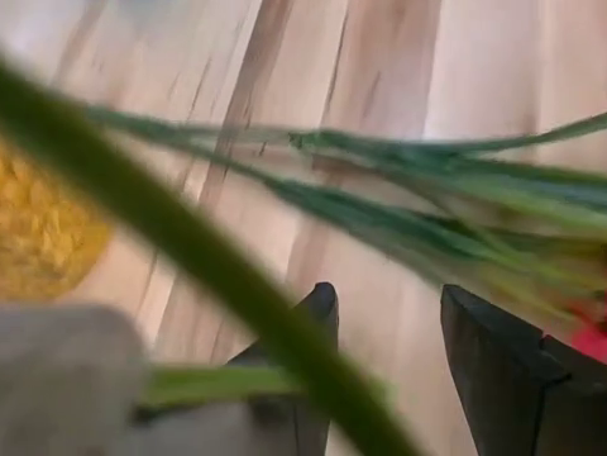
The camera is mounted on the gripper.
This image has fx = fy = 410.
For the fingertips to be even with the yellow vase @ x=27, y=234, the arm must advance 31 millimetres.
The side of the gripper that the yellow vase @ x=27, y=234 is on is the left.
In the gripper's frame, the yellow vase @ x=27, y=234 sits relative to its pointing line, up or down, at 5 millimetres up.
